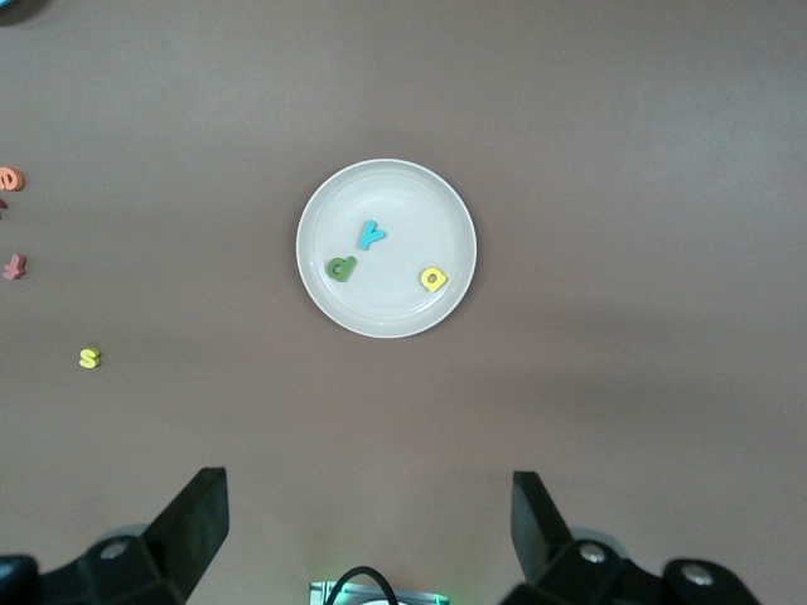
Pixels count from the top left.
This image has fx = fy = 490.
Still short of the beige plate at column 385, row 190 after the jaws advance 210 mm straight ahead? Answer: yes
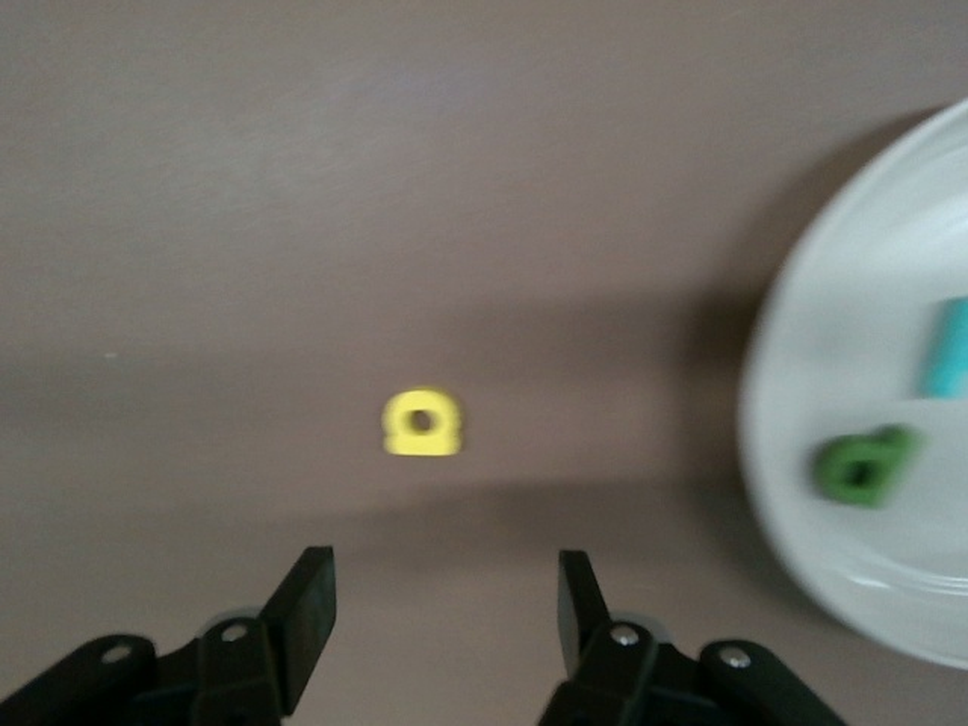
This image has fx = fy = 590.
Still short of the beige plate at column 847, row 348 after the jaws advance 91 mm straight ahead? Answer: no
